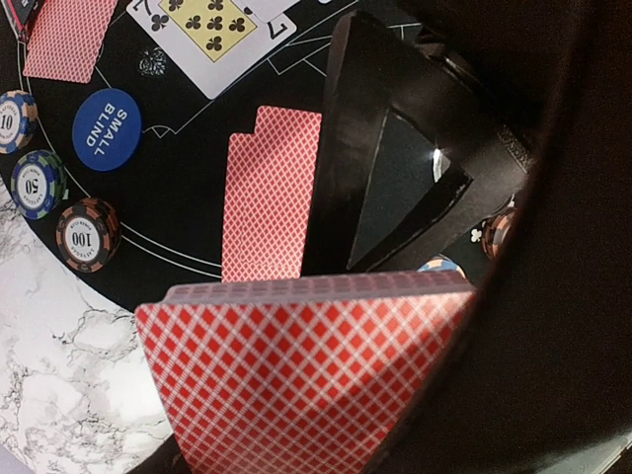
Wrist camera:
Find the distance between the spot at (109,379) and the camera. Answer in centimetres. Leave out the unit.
20.4
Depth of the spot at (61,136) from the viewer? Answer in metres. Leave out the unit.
0.156
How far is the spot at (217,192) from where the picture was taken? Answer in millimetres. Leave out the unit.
177
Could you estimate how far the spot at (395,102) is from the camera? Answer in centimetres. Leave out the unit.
7.0
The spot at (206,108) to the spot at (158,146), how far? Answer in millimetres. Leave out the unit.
35
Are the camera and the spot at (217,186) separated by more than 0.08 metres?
yep
